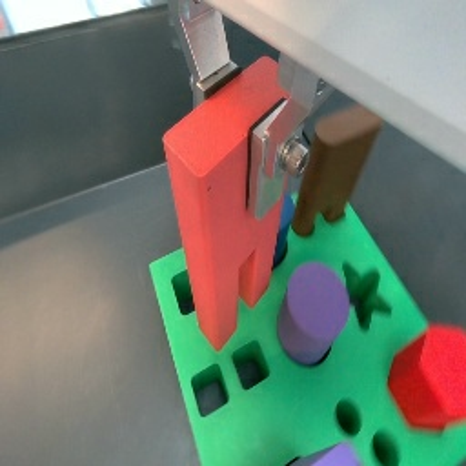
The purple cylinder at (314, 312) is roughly 4.7 centimetres across.
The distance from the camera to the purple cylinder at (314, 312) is 22.0 centimetres.
